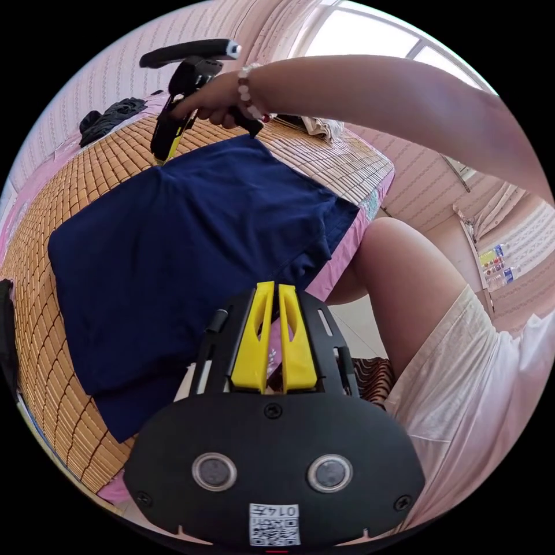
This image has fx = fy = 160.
camera-to-spot at (292, 215) distance = 22.5cm
measured depth of the spot at (378, 192) = 42.0cm
depth reading for the spot at (245, 199) = 21.4cm
the spot at (327, 139) depth = 42.9cm
the spot at (166, 350) camera depth = 11.9cm
distance the spot at (421, 300) to the spot at (378, 192) = 40.8cm
the spot at (191, 163) observed depth = 21.6cm
